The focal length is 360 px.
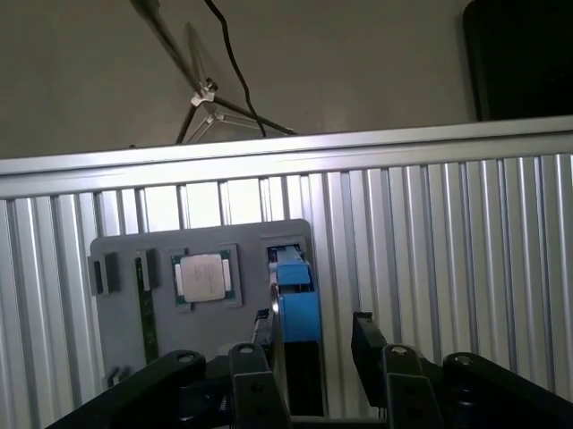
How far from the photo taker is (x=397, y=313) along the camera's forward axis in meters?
0.352

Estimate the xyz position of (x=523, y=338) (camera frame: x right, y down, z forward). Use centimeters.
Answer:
(24.4, 12.2, 36.0)

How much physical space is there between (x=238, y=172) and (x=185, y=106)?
0.929m

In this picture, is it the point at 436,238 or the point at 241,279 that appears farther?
the point at 436,238

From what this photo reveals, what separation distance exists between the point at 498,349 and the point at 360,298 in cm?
15.4

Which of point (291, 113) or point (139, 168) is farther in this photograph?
point (291, 113)

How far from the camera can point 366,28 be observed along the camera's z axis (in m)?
1.190

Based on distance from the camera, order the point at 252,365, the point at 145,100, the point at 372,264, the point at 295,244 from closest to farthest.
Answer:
the point at 252,365 → the point at 295,244 → the point at 372,264 → the point at 145,100

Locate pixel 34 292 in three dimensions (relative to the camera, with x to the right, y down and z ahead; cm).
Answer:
(-23.6, 6.9, 32.9)

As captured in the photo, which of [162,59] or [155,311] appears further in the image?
[162,59]

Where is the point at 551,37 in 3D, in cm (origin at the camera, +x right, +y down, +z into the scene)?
(82.6, -56.8, 109.0)

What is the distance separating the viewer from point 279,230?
337mm

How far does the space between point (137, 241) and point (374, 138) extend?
0.812ft

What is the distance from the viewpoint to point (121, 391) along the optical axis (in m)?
0.090

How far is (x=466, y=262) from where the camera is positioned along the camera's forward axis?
1.171 ft

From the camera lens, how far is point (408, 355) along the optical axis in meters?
0.111

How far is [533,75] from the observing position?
1086 mm

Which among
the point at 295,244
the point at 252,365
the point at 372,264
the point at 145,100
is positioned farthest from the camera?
the point at 145,100

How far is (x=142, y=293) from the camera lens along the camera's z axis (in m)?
0.311

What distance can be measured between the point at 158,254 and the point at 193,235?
0.036 m

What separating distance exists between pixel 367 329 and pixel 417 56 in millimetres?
1293

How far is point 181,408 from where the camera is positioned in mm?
102

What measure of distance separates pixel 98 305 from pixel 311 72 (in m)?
1.056
